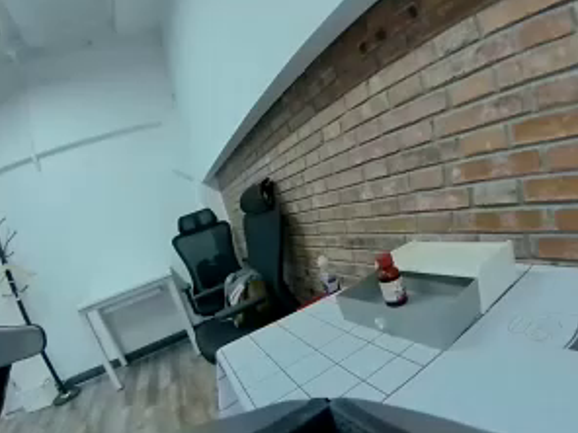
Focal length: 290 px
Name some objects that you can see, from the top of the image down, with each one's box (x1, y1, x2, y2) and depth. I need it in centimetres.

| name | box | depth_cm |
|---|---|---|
| black office chair | [195, 179, 297, 363] | 157.8 |
| black office chair | [172, 209, 240, 316] | 254.1 |
| red bottle | [375, 254, 408, 306] | 54.9 |
| small white table | [78, 271, 199, 390] | 219.5 |
| gray box | [336, 271, 480, 349] | 51.5 |

